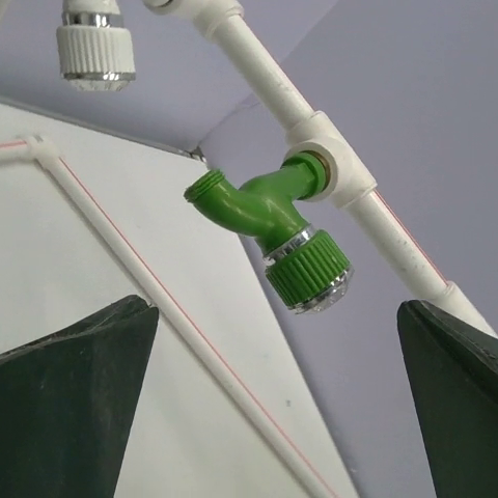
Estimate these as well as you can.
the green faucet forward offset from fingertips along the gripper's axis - 4 cm
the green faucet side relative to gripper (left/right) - right
